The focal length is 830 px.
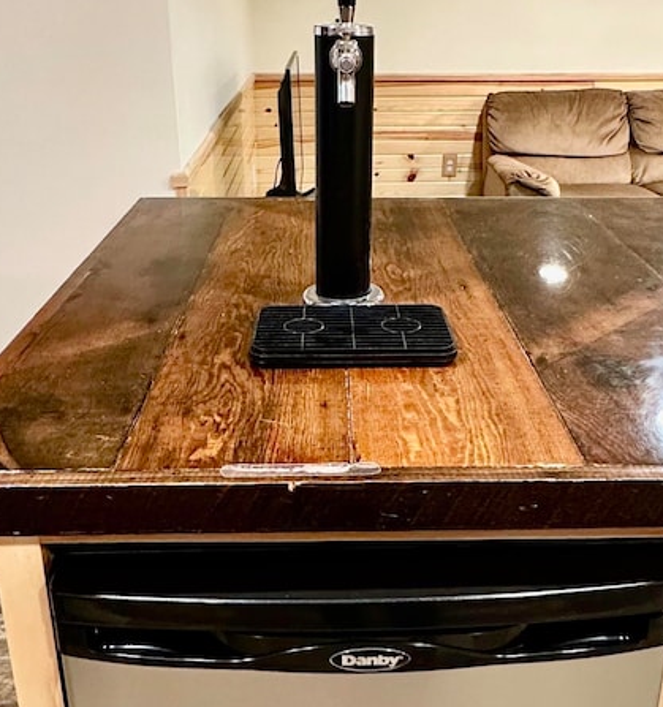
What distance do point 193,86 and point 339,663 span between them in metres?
1.90

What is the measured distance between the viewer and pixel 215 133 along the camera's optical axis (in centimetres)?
267

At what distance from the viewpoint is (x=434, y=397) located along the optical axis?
0.82 metres

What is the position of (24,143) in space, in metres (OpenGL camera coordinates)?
(-0.77, 0.53, -2.04)

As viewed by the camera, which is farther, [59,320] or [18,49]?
[18,49]

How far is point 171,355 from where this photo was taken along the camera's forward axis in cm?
92

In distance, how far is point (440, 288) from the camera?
113cm

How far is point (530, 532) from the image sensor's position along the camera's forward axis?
0.76m

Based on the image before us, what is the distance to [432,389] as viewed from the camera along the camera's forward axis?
84 cm

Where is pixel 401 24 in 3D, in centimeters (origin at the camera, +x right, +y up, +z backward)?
(36, 172, -430)

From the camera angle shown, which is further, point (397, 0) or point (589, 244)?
point (397, 0)

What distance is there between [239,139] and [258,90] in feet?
2.82

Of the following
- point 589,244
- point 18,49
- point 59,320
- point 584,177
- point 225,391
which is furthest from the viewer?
point 584,177

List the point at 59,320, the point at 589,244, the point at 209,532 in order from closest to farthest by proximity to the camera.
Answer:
the point at 209,532 → the point at 59,320 → the point at 589,244

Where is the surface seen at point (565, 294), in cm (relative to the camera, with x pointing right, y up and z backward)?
(31, 8, -109)

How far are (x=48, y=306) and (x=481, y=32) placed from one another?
3.84 meters

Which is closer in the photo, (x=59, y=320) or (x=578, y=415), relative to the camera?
(x=578, y=415)

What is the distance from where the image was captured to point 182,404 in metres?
0.81

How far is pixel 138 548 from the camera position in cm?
77

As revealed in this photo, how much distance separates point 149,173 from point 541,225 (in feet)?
3.49

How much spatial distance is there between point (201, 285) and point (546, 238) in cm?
57

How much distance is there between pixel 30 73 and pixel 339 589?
5.54ft

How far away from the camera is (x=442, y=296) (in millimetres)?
1096
